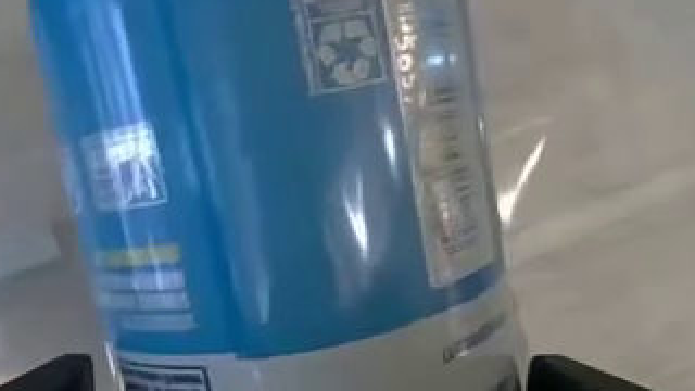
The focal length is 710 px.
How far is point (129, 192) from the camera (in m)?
0.085
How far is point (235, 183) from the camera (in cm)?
8.0
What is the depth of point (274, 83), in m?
0.078
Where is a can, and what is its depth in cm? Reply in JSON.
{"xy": [248, 7], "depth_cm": 7.7}
